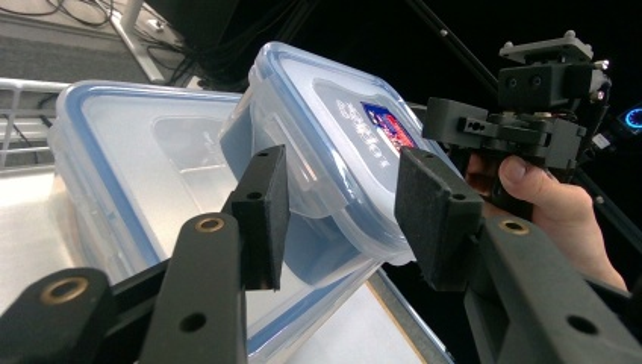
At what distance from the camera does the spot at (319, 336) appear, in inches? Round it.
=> That's 18 inches.
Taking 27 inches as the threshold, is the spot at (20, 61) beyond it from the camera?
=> Yes
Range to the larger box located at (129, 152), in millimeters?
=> Roughly 124 millimeters.
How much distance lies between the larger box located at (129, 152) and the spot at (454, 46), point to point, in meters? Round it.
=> 1.09 meters
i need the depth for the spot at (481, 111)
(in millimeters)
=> Depth: 189 millimeters.
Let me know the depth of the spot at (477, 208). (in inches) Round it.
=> Somewhere near 3 inches.
